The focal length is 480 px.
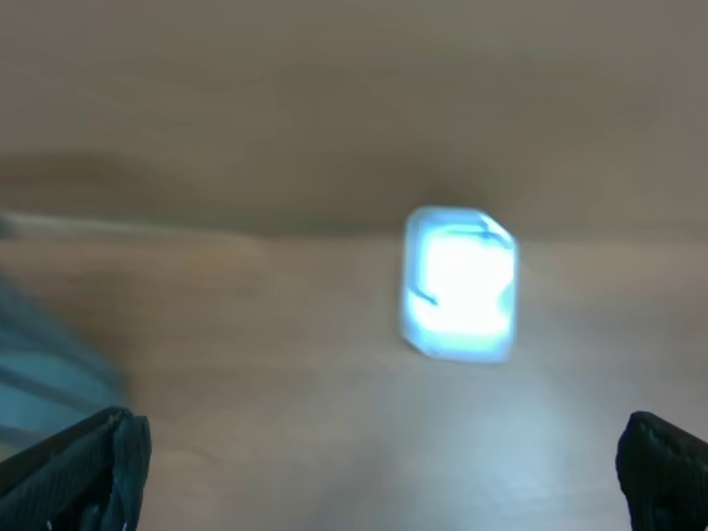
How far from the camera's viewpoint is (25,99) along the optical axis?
45.4 centimetres

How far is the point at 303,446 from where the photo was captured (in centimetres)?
47.9

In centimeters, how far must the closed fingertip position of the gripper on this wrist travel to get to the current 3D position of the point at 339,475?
40.4

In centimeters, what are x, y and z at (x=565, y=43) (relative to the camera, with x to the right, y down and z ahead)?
(15.4, -16.2, 34.1)

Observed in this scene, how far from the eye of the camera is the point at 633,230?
535mm

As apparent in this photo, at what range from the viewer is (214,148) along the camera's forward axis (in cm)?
48.6

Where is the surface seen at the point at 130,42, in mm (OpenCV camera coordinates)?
(-176, -176, 383)

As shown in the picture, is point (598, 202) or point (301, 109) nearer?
point (301, 109)

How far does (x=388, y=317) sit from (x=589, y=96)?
0.291 metres

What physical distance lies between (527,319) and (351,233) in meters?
0.226

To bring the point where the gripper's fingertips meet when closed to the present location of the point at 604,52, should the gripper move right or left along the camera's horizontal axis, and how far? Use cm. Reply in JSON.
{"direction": "right", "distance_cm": 18.1}

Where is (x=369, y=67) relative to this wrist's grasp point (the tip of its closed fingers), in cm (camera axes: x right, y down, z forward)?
(1.0, -19.1, 28.4)

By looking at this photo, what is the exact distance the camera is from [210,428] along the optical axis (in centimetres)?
50.0

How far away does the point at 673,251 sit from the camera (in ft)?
1.719

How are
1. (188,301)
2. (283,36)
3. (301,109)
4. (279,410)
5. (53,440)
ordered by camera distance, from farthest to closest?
(188,301), (279,410), (301,109), (283,36), (53,440)

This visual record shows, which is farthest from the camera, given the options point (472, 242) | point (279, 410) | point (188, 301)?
point (188, 301)

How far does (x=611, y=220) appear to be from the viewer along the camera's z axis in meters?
0.524

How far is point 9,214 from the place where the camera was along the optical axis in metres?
0.644

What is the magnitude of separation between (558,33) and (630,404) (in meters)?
0.350

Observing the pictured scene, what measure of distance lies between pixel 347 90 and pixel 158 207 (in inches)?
12.32

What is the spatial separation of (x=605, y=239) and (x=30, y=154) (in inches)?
25.42

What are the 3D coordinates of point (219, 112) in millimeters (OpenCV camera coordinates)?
(-123, -139, 441)

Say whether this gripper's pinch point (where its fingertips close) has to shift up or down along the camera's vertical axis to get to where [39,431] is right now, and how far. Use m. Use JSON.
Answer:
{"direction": "down", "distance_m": 0.089}

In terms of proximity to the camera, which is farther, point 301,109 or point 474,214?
point 474,214

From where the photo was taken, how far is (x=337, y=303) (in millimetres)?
548

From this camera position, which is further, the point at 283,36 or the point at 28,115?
the point at 28,115

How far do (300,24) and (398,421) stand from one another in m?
0.366
